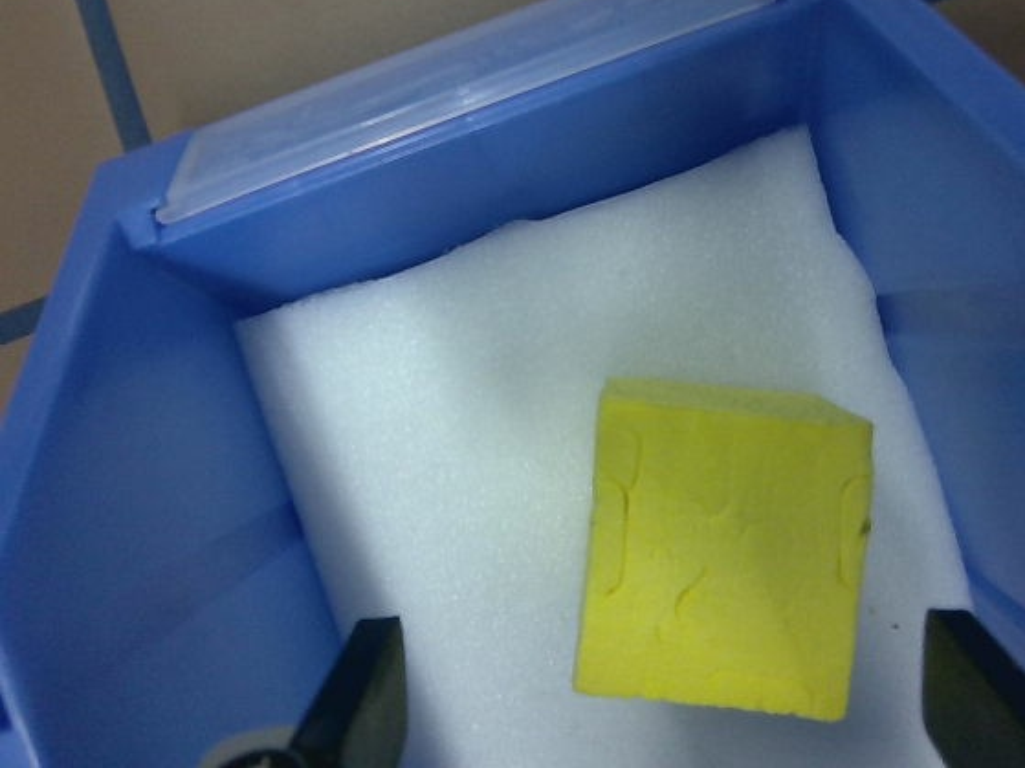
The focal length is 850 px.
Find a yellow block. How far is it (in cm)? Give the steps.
Pixel: (730, 528)
Edges: (591, 536), (863, 561)
Span in pixels = √((863 − 591)² + (561 − 536)²) = 273 px
True span ≈ 5.6 cm
Distance = focal length × true span ÷ span in pixels = 850 × 5.6 ÷ 273 = 17.4 cm
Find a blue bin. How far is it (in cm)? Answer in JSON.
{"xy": [169, 629], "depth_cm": 18.0}
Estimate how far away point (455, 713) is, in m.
0.242
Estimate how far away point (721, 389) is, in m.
0.228
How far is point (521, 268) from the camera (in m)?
0.242
